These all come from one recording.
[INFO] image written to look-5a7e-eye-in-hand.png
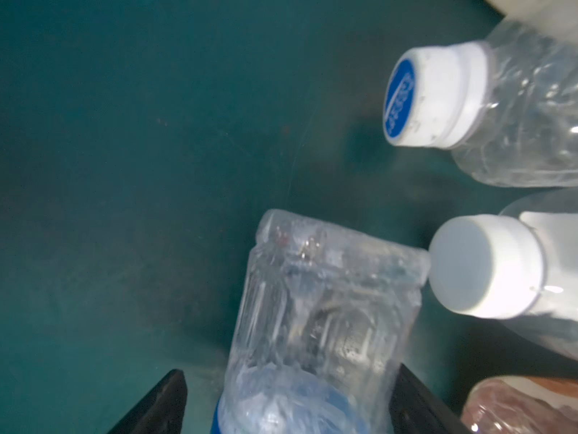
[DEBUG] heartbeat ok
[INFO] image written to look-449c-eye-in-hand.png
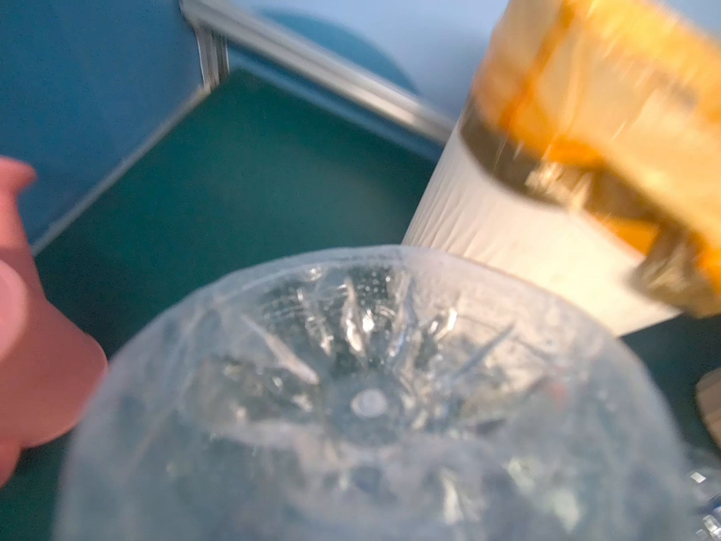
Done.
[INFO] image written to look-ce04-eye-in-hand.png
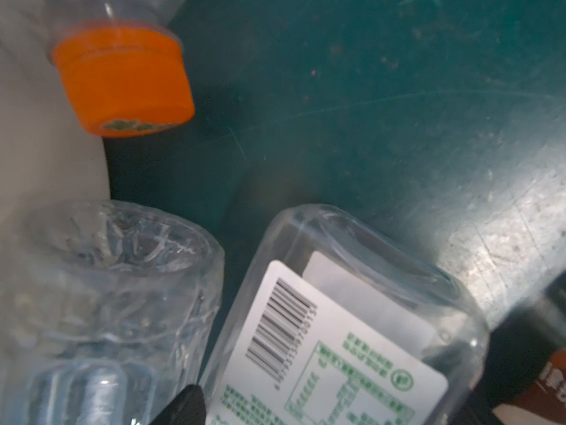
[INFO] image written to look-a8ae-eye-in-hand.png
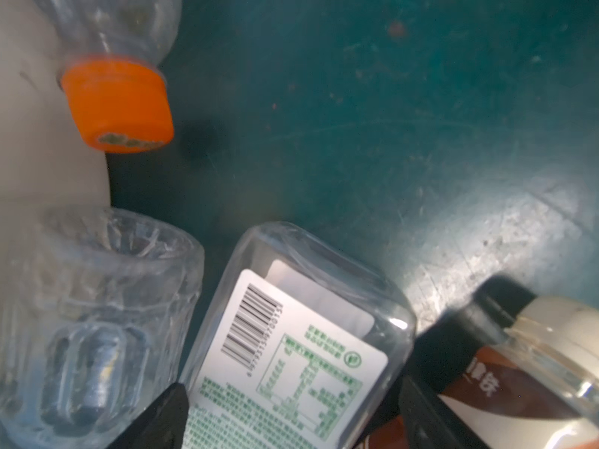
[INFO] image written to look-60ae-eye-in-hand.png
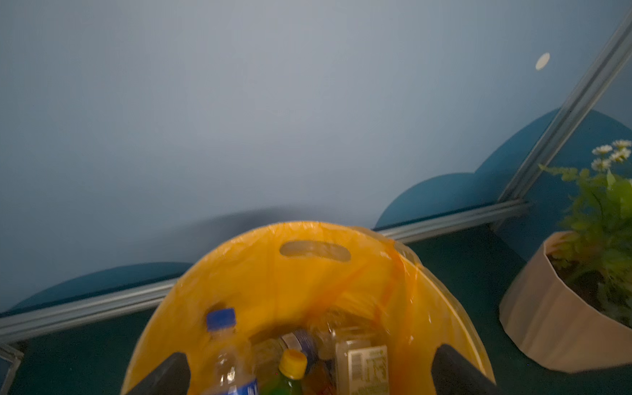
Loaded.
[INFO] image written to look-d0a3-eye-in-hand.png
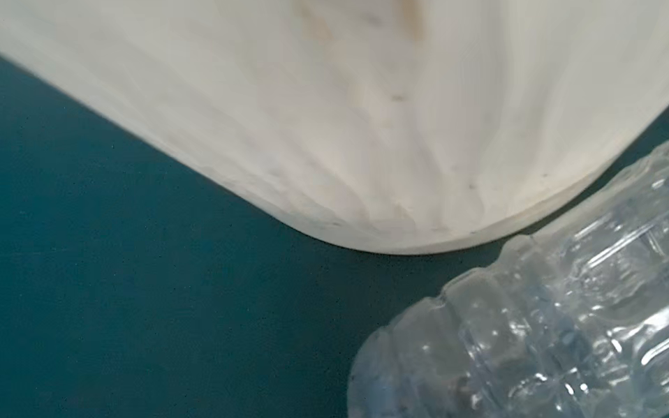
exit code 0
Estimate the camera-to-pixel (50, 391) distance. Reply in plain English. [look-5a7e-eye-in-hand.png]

Depth: 0.116 meters.

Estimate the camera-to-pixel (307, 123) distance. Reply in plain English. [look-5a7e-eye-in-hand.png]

That's 0.122 meters.

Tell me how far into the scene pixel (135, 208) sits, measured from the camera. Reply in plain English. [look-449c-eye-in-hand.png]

Close to 0.361 meters.

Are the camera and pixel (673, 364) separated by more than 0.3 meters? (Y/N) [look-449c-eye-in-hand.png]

Y

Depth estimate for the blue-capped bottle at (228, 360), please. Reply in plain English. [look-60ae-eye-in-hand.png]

About 0.238 meters.

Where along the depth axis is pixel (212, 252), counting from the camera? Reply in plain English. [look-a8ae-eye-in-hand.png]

It's about 0.121 meters away.

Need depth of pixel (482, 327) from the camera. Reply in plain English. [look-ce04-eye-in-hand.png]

It's about 0.100 meters away.

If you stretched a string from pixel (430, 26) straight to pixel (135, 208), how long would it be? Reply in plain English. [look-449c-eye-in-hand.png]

My estimate is 0.443 meters.

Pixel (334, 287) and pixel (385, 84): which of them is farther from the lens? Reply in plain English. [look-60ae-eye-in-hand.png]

The farther one is pixel (385, 84).

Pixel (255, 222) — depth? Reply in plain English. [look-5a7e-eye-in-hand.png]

Estimated at 0.121 meters.

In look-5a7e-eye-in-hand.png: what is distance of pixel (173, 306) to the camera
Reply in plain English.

Roughly 0.120 meters from the viewpoint.

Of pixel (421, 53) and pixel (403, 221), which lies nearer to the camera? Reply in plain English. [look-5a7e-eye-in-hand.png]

Pixel (421, 53) is nearer the lens.

